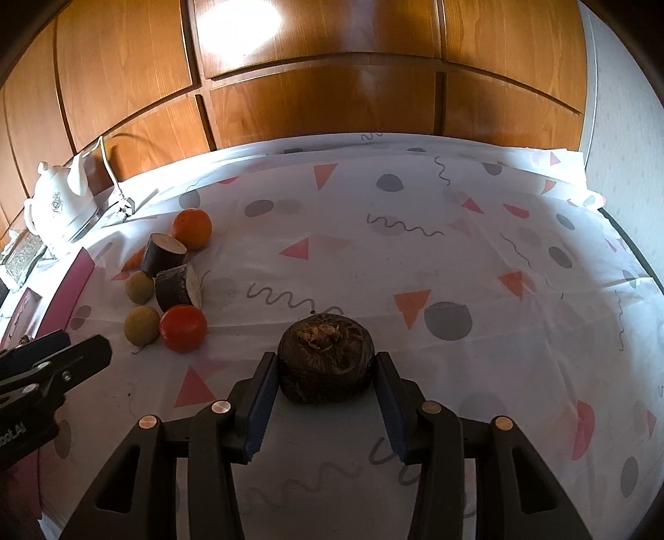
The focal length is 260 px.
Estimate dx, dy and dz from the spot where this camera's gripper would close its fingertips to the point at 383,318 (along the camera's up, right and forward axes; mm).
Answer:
(20, 32, 13)

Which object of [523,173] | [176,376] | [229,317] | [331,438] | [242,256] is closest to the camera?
[331,438]

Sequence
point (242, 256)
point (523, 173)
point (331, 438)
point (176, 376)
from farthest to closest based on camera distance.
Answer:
point (523, 173)
point (242, 256)
point (176, 376)
point (331, 438)

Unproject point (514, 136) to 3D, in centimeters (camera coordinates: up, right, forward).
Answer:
(28.3, 35.0, 31.1)

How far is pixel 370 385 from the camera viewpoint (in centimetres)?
11.5

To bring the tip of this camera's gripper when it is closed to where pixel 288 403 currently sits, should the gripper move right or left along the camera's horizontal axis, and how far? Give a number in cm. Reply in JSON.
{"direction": "left", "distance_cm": 1.9}

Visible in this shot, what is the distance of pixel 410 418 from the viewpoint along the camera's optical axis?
70 mm

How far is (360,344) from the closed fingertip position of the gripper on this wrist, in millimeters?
27

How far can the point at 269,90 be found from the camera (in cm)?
30.1

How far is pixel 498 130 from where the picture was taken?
312 millimetres

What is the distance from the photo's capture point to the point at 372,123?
1.117ft

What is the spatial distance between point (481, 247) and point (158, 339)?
251 millimetres

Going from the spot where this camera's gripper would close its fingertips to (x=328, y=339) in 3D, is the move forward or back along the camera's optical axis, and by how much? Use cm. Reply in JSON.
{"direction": "back", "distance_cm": 1.9}

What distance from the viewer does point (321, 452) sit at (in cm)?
9.5

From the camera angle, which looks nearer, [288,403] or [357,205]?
[288,403]

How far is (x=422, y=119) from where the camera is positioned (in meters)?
0.327

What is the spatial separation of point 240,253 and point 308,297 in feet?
0.256

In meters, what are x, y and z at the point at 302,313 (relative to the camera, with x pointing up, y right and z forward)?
(-0.015, -0.014, 0.151)

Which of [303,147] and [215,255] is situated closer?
[215,255]

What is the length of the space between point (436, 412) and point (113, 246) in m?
0.354

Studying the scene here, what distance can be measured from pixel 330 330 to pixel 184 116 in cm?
44.8

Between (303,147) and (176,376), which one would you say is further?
(303,147)

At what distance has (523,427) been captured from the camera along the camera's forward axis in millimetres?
85

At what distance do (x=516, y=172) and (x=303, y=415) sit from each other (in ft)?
1.126

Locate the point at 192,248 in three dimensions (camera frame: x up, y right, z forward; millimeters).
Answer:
(36, -119, 204)

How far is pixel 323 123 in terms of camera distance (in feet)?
1.129

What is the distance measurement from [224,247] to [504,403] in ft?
0.753
